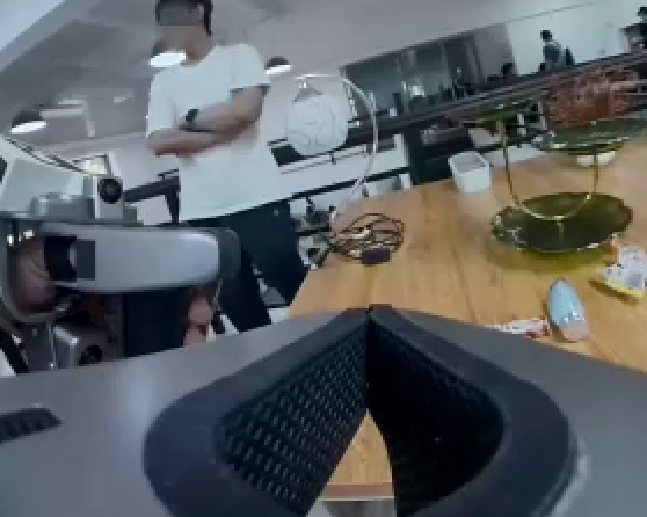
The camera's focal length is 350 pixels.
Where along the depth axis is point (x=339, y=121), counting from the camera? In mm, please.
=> 658 millimetres
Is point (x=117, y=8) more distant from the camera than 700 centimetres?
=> no
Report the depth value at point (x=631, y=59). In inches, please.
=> 39.2 inches
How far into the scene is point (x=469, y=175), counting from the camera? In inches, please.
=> 35.9 inches
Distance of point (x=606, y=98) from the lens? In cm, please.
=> 64.9 centimetres
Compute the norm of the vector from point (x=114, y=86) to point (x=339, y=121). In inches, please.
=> 236.1 inches
